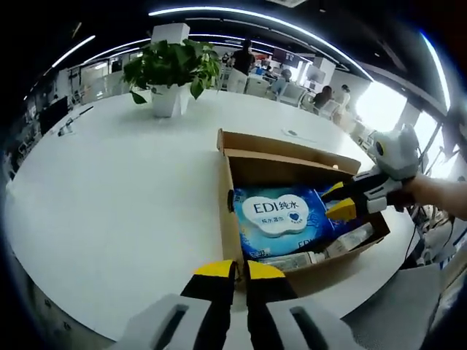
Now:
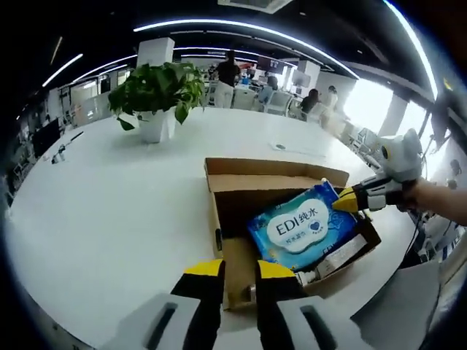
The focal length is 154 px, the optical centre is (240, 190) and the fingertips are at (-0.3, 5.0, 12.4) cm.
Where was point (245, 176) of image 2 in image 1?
[258, 153]
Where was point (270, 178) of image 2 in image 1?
[283, 157]
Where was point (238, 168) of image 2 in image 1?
[251, 144]
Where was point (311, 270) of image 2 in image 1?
[320, 252]
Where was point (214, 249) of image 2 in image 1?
[222, 220]
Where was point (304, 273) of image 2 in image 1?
[314, 253]
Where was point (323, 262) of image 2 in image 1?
[335, 243]
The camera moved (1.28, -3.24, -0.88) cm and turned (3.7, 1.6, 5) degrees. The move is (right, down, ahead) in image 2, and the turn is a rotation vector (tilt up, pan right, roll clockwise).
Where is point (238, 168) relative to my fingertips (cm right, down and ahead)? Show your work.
Same point in image 1: (251, 144)
Lens distortion: small
Without the rotation = (251, 144) rotated by (-3.7, -1.6, -5) degrees = (243, 154)
Disparity in y = 154 - 168 = -14 px
Pixels from centre = 154 - 190 = -36 px
Depth = (focal length · move down - pixels from centre · move ahead) / disparity = (154 · (-3.24) - (-36) · (-0.88)) / (-14) = (-498.96 - 31.68) / (-14) = -530.64 / (-14) = 37.9 cm
Right of the camera ≈ -0.7 cm
Down from the camera ≈ -5.5 cm
From the fingertips = (right, down, depth) - fingertips = (-0.7, -5.5, 37.9) - (-0.3, 5.0, 12.4) = (-0.4, -10.5, 25.5) cm
Would closing now pinch that exact spot? no
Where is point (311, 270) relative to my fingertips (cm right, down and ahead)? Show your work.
Same point in image 1: (320, 252)
Lens distortion: too large to triangulate
Estimated depth ≈ 21.2 cm
Right of the camera ≈ 11.7 cm
Down from the camera ≈ 13.4 cm
From the fingertips = (right, down, depth) - fingertips = (11.7, 13.4, 21.2) - (-0.3, 5.0, 12.4) = (12.0, 8.4, 8.8) cm
Would closing now pinch that exact spot? no
